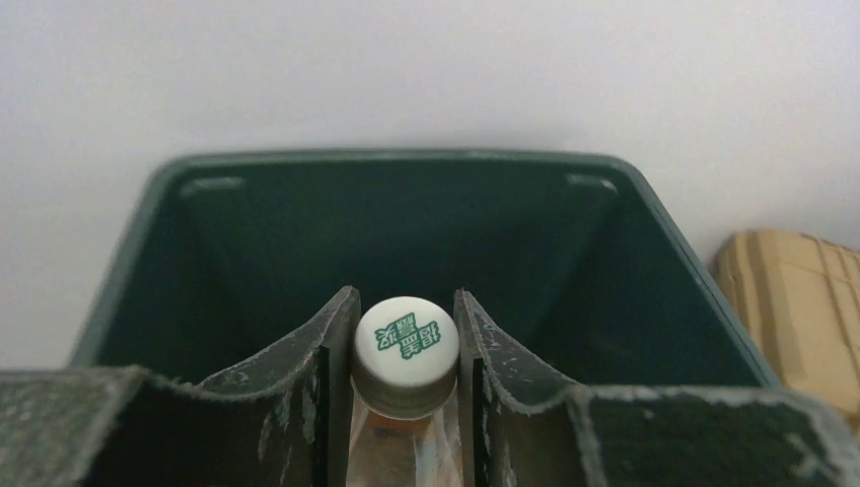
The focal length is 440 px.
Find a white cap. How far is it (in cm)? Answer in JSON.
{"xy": [407, 339], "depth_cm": 11.4}
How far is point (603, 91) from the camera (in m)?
0.314
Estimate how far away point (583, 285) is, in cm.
35.4
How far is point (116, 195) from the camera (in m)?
0.282
